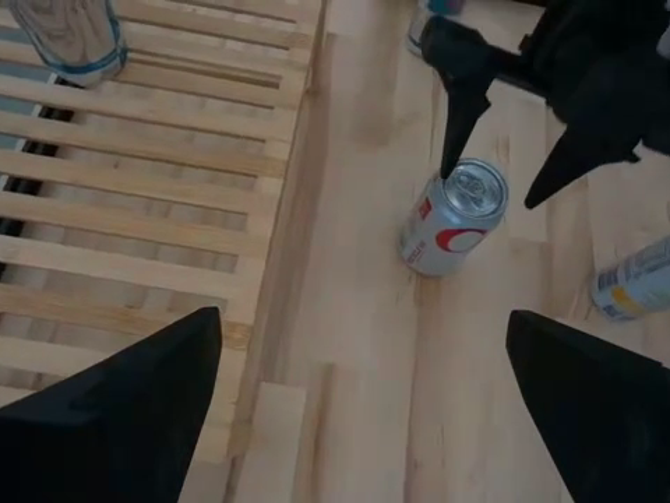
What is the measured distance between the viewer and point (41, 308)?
0.785 feet

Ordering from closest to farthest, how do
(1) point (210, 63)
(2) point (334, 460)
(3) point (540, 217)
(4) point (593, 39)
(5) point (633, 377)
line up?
(5) point (633, 377) < (4) point (593, 39) < (1) point (210, 63) < (2) point (334, 460) < (3) point (540, 217)

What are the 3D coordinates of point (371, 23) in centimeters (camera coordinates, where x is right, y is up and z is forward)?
(4.7, 28.8, 57.1)

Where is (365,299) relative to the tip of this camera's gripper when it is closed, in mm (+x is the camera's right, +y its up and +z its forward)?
(19, -26, 325)

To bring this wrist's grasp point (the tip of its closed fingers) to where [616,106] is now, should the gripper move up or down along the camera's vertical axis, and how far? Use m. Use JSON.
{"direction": "up", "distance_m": 0.096}

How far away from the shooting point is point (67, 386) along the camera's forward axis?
2.57 inches

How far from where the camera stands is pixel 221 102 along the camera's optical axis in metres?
0.303

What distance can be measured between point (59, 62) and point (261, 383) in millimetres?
282

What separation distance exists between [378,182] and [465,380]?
0.218m

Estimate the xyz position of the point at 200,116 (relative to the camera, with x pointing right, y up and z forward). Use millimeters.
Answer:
(-88, 88, 294)

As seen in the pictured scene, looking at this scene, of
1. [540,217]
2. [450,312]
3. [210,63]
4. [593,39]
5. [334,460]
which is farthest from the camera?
[540,217]

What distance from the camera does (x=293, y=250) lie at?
0.446 metres

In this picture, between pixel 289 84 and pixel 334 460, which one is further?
pixel 334 460

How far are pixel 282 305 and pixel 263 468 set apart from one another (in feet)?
0.461

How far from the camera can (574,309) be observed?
1.482 ft

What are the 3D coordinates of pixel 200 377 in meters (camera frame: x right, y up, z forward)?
(-0.027, -0.025, 0.090)

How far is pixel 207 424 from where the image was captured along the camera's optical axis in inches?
8.93

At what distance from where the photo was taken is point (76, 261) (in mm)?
250

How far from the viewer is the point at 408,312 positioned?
1.424 feet

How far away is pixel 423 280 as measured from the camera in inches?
17.64

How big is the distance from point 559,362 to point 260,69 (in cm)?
28.6

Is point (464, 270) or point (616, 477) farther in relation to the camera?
point (464, 270)

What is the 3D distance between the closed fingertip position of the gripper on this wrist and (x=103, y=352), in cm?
18.5

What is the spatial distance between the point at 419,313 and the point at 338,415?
12.2cm

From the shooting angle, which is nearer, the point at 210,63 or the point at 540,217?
the point at 210,63

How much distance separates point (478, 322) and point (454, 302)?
0.029 metres

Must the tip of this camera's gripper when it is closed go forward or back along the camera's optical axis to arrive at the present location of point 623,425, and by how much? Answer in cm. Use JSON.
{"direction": "back", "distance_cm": 3.7}
